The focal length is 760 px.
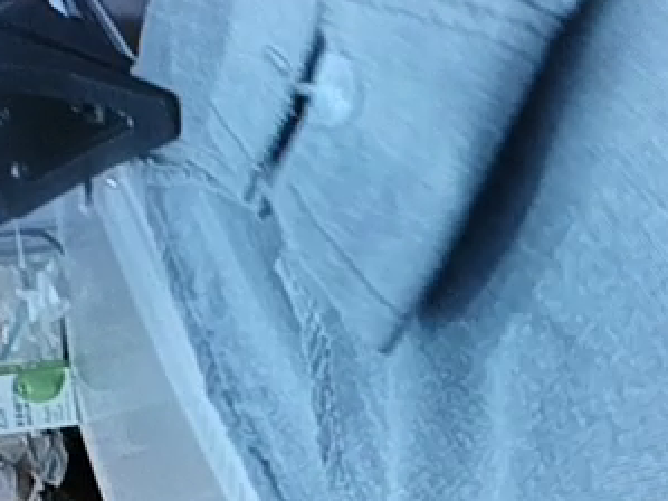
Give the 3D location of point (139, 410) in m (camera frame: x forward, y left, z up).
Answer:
(0.468, 0.126, -0.099)

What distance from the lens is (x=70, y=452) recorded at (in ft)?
11.16

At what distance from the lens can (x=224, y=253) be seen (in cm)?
25.4

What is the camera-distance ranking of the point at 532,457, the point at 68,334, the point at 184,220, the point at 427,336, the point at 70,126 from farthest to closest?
the point at 68,334
the point at 184,220
the point at 70,126
the point at 427,336
the point at 532,457

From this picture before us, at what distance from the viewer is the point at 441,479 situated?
5.47 inches

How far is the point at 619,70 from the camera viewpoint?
0.10 meters

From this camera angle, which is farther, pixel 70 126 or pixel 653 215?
pixel 70 126

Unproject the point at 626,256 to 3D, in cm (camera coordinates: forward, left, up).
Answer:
(10.0, -4.0, -0.1)

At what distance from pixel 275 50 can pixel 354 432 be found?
92mm

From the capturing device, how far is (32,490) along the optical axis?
10.782 feet

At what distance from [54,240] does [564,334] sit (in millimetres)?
736

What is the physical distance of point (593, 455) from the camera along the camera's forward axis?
10.5cm

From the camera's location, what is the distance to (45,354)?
92.6 centimetres

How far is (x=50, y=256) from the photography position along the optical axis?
764 millimetres

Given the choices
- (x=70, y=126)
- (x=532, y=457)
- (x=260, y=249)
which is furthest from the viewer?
(x=70, y=126)

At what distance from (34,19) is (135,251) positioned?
17.4cm

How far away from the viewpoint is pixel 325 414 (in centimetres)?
18.1

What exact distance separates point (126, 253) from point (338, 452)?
0.938ft

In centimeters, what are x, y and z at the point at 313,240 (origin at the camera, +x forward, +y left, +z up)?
(16.7, 0.4, 0.2)

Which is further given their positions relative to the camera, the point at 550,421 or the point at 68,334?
the point at 68,334

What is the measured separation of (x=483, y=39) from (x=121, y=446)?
21.10 inches

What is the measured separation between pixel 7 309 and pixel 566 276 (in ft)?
3.06

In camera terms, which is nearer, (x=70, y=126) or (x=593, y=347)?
(x=593, y=347)
